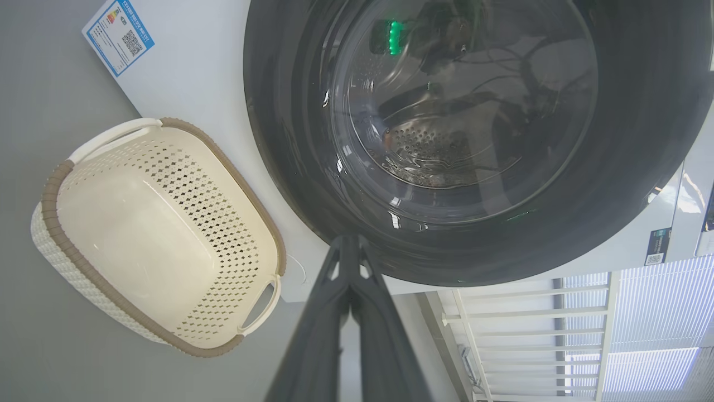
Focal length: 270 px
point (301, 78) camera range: 30.4 centimeters
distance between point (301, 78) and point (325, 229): 20.5 centimeters
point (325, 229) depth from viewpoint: 39.7 centimeters
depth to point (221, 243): 48.8 centimeters
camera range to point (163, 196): 44.1 centimeters
